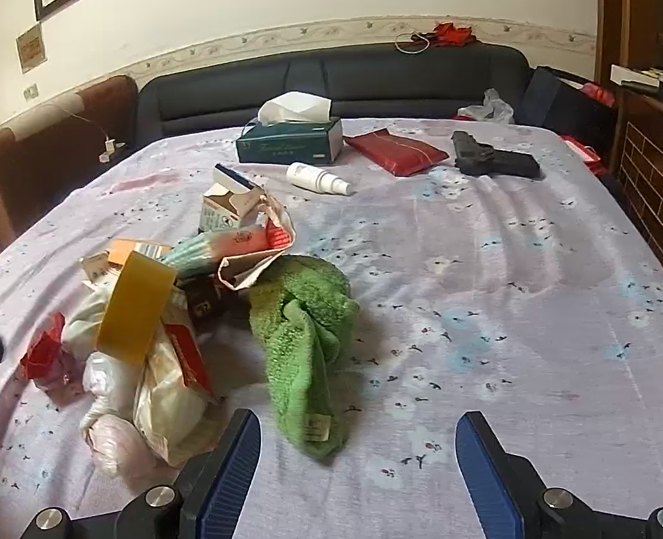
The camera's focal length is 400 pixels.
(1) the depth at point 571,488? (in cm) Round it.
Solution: Estimated at 16 cm.
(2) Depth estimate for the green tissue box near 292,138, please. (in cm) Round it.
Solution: 55 cm, roughly.
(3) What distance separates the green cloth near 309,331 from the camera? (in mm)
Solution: Around 209 mm.
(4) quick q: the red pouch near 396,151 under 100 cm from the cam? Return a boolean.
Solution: True
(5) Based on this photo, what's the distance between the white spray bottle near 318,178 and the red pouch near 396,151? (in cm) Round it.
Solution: Straight line: 14 cm.
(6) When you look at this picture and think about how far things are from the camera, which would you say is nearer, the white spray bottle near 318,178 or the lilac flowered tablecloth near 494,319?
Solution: The lilac flowered tablecloth, it seems.
